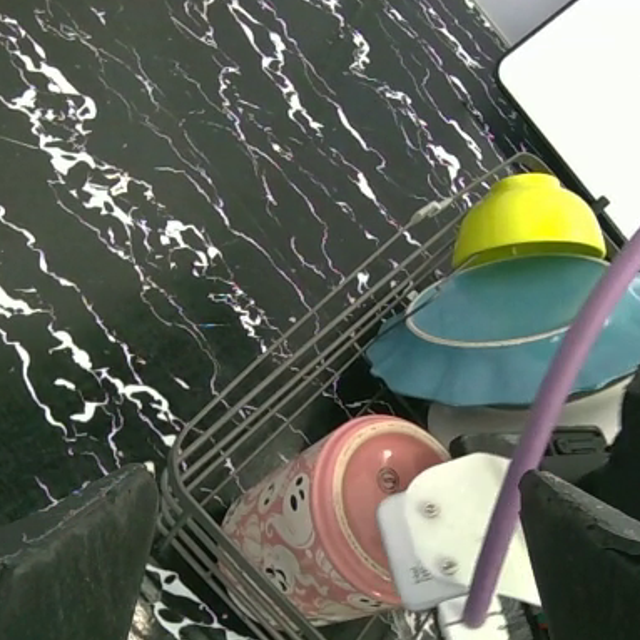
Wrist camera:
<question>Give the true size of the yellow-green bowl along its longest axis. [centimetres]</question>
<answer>9.4 cm</answer>
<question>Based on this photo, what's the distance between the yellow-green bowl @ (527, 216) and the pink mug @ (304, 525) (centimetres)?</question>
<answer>29.2 cm</answer>
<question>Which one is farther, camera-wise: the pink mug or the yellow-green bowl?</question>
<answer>The yellow-green bowl</answer>
